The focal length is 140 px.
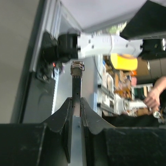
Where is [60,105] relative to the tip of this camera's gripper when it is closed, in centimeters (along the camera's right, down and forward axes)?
(-8.6, 7.2, 40.3)

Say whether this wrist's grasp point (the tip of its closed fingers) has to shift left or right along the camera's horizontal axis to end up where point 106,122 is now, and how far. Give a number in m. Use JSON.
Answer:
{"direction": "right", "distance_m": 0.022}

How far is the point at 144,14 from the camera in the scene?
169 mm

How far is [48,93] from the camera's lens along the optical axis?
49.3 cm

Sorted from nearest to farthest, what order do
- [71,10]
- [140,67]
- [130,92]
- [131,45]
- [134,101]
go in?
[131,45], [71,10], [134,101], [130,92], [140,67]

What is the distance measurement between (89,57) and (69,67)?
23.3 cm

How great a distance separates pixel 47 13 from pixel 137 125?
0.871 meters

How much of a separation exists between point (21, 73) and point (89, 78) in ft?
1.493

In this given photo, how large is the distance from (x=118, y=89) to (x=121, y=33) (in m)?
2.601

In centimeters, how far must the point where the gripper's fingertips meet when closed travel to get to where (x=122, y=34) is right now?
9.0

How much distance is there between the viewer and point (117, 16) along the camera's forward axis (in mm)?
709

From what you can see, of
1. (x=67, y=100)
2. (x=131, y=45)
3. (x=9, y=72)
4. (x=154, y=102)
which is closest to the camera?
(x=67, y=100)

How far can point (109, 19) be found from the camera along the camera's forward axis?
0.730 meters

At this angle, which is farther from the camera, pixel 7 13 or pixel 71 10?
pixel 71 10

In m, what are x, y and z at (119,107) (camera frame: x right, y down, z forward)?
(0.280, 0.190, 1.067)

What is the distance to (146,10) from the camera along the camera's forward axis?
6.76 inches

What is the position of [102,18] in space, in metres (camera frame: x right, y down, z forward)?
(0.104, -0.343, 0.726)

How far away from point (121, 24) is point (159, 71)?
11.761ft

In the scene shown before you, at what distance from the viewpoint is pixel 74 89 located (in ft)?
0.409

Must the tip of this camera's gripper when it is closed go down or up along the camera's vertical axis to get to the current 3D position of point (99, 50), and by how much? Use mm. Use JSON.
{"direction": "up", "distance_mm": 119}

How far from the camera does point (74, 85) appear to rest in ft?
0.405

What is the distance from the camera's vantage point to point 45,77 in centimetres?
47.9

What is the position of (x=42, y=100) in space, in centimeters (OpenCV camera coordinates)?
(-14.1, 6.1, 46.2)

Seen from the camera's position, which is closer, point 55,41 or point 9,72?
point 9,72

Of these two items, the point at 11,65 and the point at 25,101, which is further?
the point at 25,101

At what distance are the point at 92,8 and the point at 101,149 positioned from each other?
0.742 m

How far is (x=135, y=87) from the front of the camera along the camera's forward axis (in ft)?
11.570
